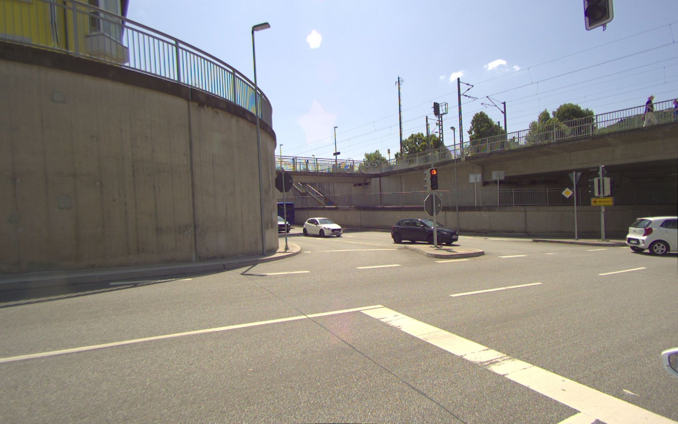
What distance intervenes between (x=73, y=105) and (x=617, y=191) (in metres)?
38.9

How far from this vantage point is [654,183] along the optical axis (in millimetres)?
33688

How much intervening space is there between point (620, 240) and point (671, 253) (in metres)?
1.73

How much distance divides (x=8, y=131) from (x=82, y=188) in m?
1.62

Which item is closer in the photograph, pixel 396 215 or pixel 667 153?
pixel 667 153

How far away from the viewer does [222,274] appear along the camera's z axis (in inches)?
326

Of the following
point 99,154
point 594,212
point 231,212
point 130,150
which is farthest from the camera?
point 594,212

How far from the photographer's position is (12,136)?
7200mm

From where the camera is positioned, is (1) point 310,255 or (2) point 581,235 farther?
(2) point 581,235

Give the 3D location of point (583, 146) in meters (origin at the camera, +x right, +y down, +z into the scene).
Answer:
(16.98, -4.56, 24.39)

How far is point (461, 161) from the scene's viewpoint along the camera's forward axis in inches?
1200

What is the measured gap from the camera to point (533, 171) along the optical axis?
28.3 meters

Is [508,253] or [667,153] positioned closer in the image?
[508,253]

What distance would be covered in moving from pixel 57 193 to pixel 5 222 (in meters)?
1.02

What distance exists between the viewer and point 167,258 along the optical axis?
31.1ft

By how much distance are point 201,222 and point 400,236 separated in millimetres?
12293

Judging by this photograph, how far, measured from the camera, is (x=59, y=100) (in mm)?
7750

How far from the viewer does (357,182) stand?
1596 inches

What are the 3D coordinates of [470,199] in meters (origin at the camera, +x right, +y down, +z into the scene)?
(11.47, -1.32, 31.04)

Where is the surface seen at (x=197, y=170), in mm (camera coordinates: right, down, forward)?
(-4312, -1278, 10414)

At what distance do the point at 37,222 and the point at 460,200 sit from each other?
30.0 meters

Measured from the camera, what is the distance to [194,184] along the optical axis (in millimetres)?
10313

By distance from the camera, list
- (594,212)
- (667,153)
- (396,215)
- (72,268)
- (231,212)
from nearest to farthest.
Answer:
(72,268), (231,212), (667,153), (594,212), (396,215)
